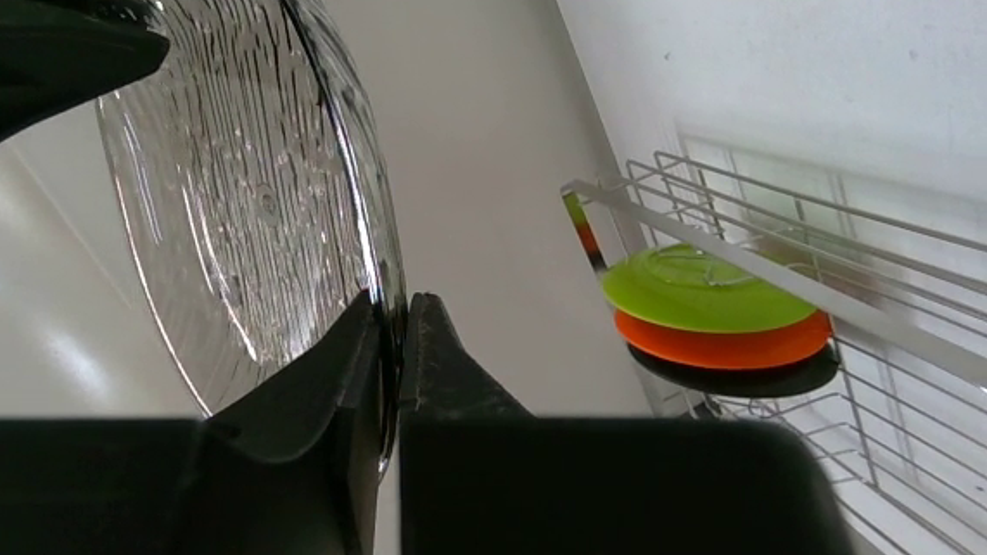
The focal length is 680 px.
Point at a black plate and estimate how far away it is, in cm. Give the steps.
Pixel: (792, 379)
Opposite edges: (648, 371), (835, 372)
Size in pixels = sqrt((835 - 648)**2 + (372 - 371)**2) = 187 px
True size ~ 12.5 cm
Distance from the camera = focal length * true size / size in pixels = 680 * 12.5 / 187 = 45.5 cm
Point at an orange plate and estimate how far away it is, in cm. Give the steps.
Pixel: (773, 348)
Opposite edges: (630, 340), (825, 340)
Size in pixels = 825 - 630 = 195 px
True size ~ 12.8 cm
Distance from the camera = focal length * true size / size in pixels = 680 * 12.8 / 195 = 44.6 cm
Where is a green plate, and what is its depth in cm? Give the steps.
Pixel: (676, 287)
Opposite edges: (612, 266), (796, 322)
Size in pixels = sqrt((796 - 612)**2 + (322 - 266)**2) = 192 px
True size ~ 13.1 cm
Distance from the camera = focal length * true size / size in pixels = 680 * 13.1 / 192 = 46.4 cm
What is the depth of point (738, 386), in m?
0.457
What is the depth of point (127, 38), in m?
0.183
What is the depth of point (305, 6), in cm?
14.1
